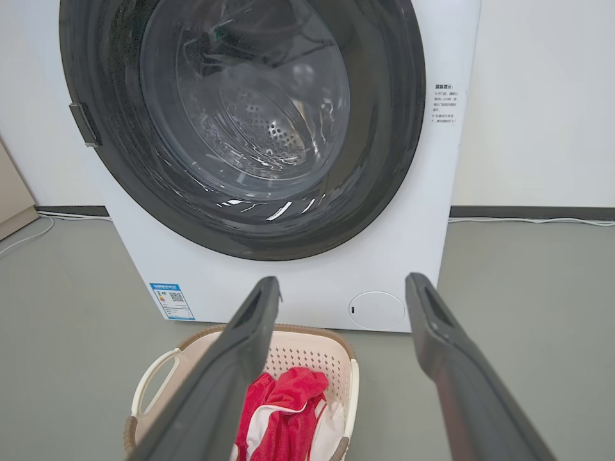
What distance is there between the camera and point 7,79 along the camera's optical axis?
1.198 metres

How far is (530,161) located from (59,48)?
4.063ft

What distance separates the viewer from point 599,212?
105.8cm

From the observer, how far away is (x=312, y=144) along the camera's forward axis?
54.1cm

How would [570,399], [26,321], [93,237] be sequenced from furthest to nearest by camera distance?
[93,237] → [26,321] → [570,399]

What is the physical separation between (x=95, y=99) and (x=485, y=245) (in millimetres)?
1036

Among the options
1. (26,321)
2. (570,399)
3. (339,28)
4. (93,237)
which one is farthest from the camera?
(93,237)

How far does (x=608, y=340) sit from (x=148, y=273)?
102.5 centimetres

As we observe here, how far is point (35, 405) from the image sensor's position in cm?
65.4

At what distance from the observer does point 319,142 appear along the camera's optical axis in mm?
534

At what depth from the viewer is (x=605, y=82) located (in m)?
0.866

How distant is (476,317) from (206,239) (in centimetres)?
63.2

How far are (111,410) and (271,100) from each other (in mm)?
664

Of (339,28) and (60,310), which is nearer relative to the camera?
(339,28)

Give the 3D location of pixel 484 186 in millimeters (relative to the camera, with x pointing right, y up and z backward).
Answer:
(640, 163, -1099)

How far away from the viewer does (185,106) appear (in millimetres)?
557

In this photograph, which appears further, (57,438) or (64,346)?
(64,346)

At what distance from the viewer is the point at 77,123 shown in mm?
514

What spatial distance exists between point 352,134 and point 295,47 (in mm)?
154

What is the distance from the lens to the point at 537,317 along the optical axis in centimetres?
68.1

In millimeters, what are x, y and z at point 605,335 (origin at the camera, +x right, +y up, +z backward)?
(660, -231, -609)

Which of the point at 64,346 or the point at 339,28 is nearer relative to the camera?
the point at 339,28

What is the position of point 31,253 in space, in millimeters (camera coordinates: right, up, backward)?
(-1044, -88, -1257)
